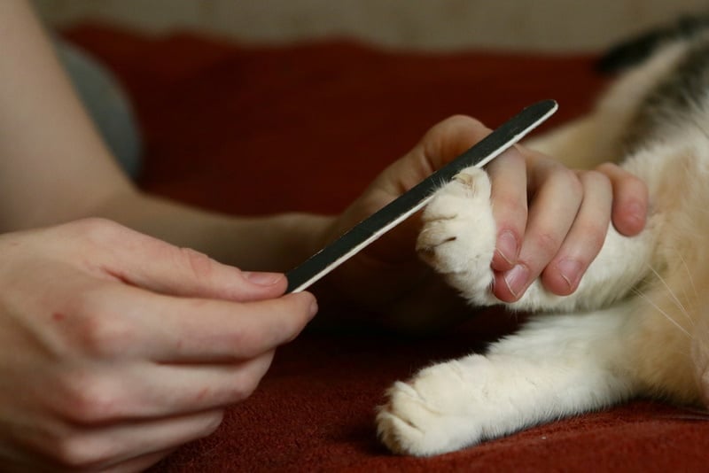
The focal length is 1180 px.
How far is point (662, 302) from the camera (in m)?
0.593
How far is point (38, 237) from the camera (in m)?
0.456
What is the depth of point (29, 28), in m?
0.741
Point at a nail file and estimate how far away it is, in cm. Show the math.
Location: (416, 196)
Endpoints: (289, 286), (555, 103)
Apparent size = √((555 − 289)² + (286 − 103)²) = 323 px
True size ≈ 13.5 cm
Depth = focal length × true size ÷ apparent size = 1180 × 13.5 ÷ 323 = 49.3 cm
